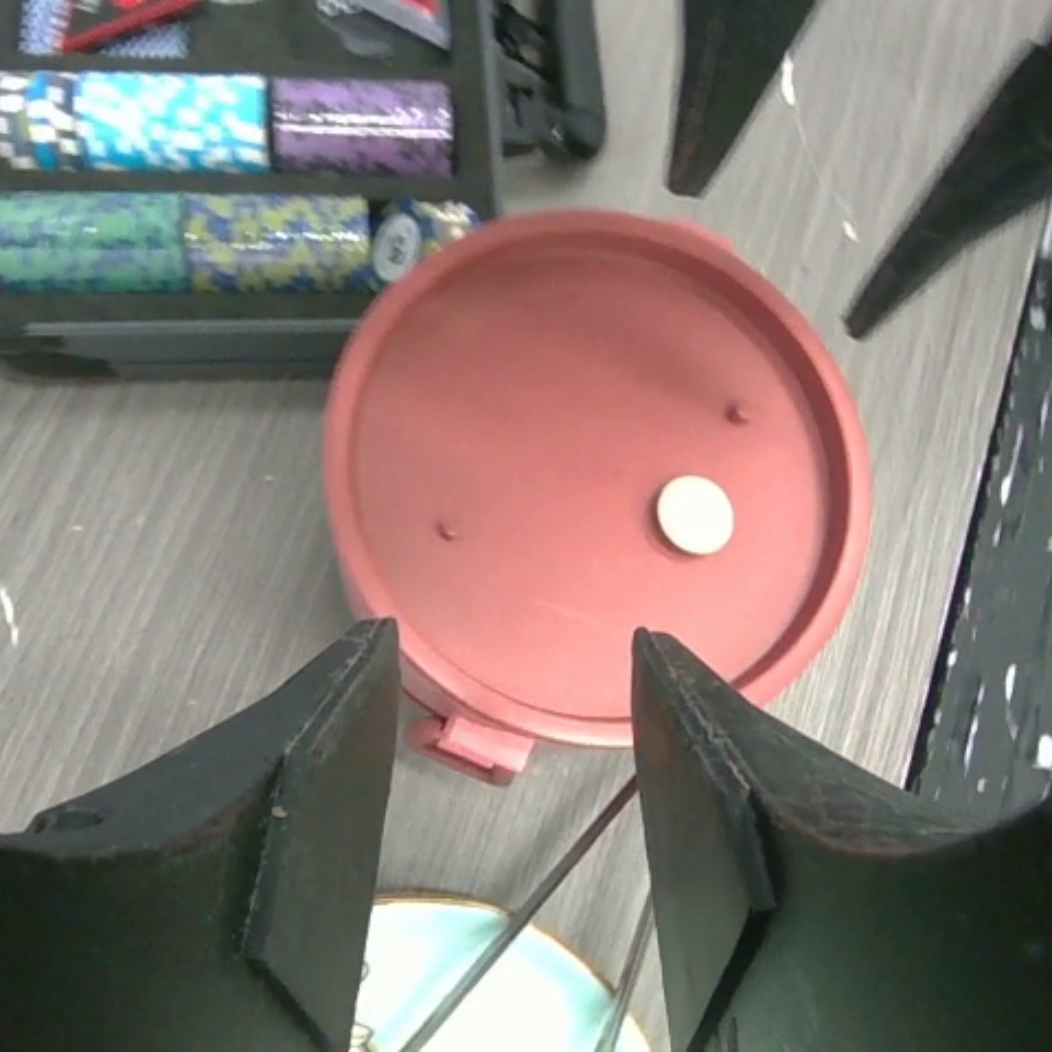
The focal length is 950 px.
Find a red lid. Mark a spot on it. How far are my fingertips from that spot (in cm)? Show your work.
Where the fingertips would meet: pixel (512, 645), depth ≈ 14.9 cm
Red lid: pixel (584, 367), depth ≈ 26.0 cm
Forward = object depth − fingertip depth = 26.0 − 14.9 = 11.1 cm
Right of the fingertips ≈ 1.8 cm
Down from the fingertips ≈ -6.3 cm
Total distance = √(forward² + right² + down²) = √(11.1² + 1.8² + (-6.3)²) = 12.9 cm
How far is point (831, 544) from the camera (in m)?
0.254
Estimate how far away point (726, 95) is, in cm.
19.6
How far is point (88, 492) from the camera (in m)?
0.388
